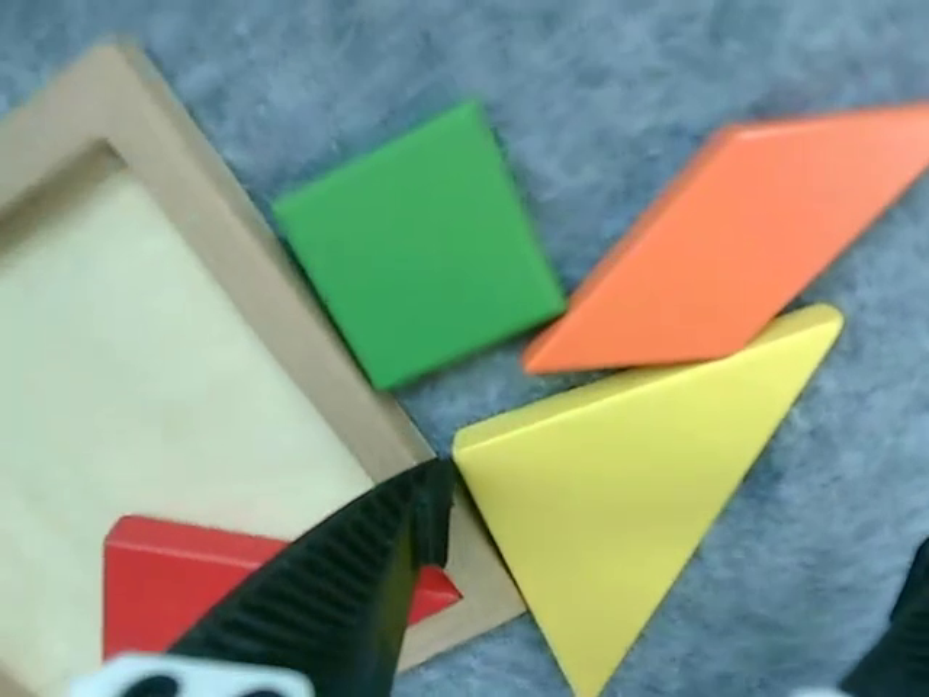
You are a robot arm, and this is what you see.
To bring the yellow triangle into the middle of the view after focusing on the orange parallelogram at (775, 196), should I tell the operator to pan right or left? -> left
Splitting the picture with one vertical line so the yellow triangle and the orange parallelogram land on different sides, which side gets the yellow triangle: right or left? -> left
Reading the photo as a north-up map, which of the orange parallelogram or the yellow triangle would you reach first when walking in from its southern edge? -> the yellow triangle
